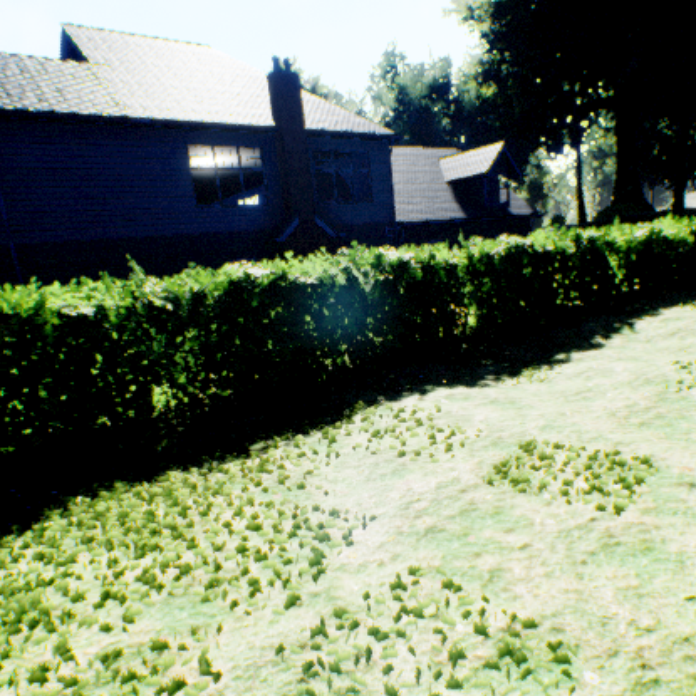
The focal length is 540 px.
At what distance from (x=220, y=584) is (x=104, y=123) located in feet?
53.0

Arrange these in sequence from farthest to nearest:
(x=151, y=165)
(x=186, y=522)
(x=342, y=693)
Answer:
(x=151, y=165) > (x=186, y=522) > (x=342, y=693)

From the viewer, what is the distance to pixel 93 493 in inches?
241

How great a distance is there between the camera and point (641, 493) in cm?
473

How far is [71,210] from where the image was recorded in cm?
1621

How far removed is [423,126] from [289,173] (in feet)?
190

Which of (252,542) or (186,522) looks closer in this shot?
(252,542)

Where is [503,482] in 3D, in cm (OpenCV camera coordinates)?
(154, 133, 518)

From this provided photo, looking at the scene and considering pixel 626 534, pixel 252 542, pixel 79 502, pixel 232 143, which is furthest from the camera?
pixel 232 143

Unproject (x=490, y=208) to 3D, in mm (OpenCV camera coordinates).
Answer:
(7344, -7027, 28221)

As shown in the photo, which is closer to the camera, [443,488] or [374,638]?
[374,638]

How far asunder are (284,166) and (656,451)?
1720 cm

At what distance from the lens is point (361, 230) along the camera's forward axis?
22.9 metres

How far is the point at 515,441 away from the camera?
20.8 feet

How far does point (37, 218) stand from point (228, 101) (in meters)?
8.20

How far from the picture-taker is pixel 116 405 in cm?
782

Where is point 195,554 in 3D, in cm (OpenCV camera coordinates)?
(-133, 181, 456)

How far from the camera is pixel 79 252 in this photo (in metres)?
16.4

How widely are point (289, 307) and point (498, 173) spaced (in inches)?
891

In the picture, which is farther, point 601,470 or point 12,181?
point 12,181

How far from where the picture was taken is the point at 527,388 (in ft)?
31.1

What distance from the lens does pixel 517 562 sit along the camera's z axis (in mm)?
3922

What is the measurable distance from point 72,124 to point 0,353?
11.7 m
